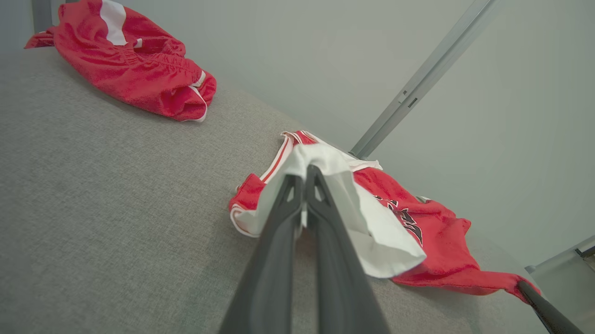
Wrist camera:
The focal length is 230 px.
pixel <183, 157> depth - 23.9 cm.
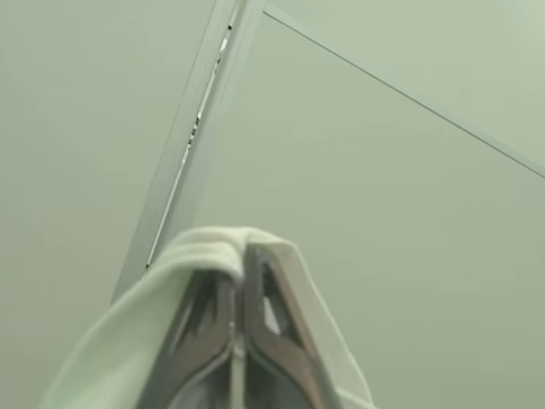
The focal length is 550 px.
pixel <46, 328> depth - 67.0 cm.
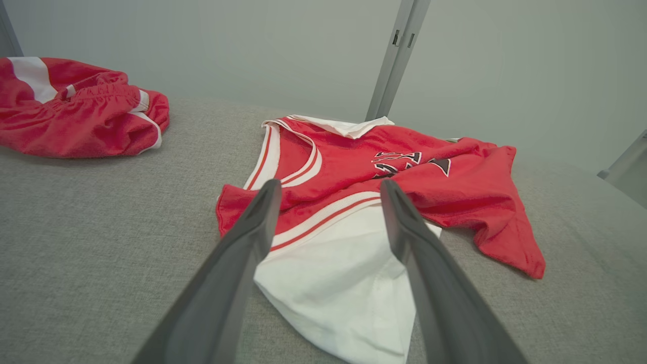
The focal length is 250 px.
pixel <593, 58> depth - 69.2 cm.
